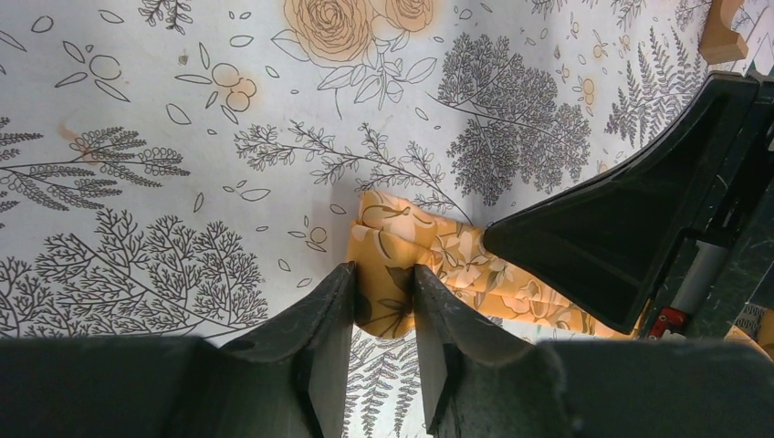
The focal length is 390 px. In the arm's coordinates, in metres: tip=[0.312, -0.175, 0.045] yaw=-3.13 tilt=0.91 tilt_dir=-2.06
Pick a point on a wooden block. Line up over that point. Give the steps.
Wooden block: at (721, 46)
Spot straight below the gripper: (383, 272)
Gap right in the image ≈ 0.323 m
Gap up in the image ≈ 0.141 m
Image right, in the arm's axes = (cos(yaw), sin(yaw)) = (cos(-3.13), sin(-3.13)) = (-1.000, -0.012)
Image up, in the arm's axes = (-sin(yaw), cos(yaw)) = (0.012, -1.000)
Move = gap right · image right + gap up · image up = 0.323 · (-1.000, -0.012) + 0.141 · (0.012, -1.000) = (-0.321, -0.145) m
New position = tip + move = (0.312, -0.175) + (-0.321, -0.145) = (-0.009, -0.320) m
Length of the move = √((-0.321)² + (-0.145)²) = 0.352 m
Lined up to begin with (within 0.02 m)? 0.352 ≥ 0.02, so no
